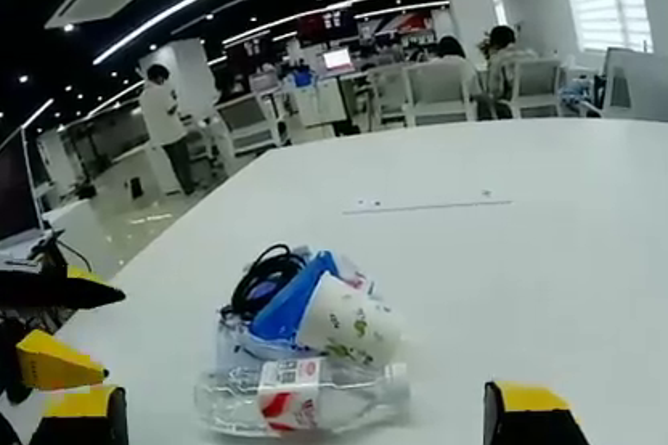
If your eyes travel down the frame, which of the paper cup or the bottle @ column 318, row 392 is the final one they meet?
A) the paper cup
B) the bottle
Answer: B) the bottle
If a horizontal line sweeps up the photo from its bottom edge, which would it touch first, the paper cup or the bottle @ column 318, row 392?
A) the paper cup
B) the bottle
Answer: B) the bottle
